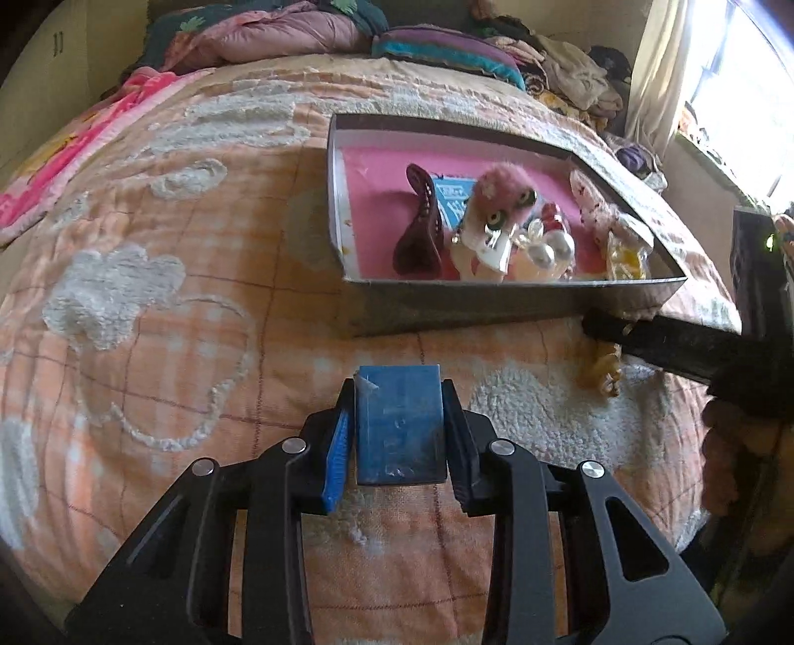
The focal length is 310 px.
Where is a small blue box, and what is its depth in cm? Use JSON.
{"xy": [399, 426], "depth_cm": 9.3}
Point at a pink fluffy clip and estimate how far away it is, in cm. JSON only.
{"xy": [501, 194], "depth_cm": 15.7}
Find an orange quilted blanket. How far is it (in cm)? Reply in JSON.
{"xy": [173, 297], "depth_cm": 14.0}
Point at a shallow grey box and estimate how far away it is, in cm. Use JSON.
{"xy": [496, 297], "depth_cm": 13.9}
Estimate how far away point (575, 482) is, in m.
0.061
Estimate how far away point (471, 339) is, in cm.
15.7
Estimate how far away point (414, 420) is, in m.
0.094
